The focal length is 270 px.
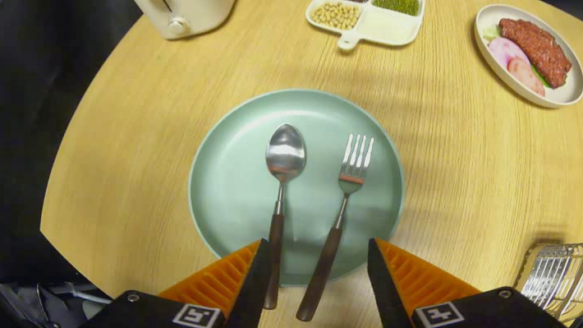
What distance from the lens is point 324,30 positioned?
13.55 inches

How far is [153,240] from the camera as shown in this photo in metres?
0.293

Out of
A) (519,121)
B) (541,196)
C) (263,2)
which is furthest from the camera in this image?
(263,2)

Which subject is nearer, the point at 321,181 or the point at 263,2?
the point at 321,181

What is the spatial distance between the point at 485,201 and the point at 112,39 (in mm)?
1037

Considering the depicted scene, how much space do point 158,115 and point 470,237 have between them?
42.4 centimetres

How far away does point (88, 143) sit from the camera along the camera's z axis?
1.177 feet

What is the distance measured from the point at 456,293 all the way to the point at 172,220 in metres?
0.297

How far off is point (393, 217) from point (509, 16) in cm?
43.5

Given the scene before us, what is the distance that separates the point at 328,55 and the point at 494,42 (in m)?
0.250

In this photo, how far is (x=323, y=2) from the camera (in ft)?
1.139

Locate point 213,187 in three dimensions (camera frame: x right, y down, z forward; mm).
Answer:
(-84, 31, 283)

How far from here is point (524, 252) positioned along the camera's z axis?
204 mm

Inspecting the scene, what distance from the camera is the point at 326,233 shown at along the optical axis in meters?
0.254

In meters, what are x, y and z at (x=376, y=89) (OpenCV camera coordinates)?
(0.101, -0.102, 0.299)

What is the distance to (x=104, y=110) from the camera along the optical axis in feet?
1.216

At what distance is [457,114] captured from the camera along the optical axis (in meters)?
0.269

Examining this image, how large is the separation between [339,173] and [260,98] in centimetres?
12.4

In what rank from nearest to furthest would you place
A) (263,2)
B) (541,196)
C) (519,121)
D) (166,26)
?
(541,196) → (519,121) → (166,26) → (263,2)

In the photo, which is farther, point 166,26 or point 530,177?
point 166,26

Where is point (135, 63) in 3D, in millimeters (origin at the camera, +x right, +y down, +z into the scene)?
(-283, -191, 389)

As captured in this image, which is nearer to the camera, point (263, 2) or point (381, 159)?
point (381, 159)

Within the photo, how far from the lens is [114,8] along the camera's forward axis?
55.8 centimetres
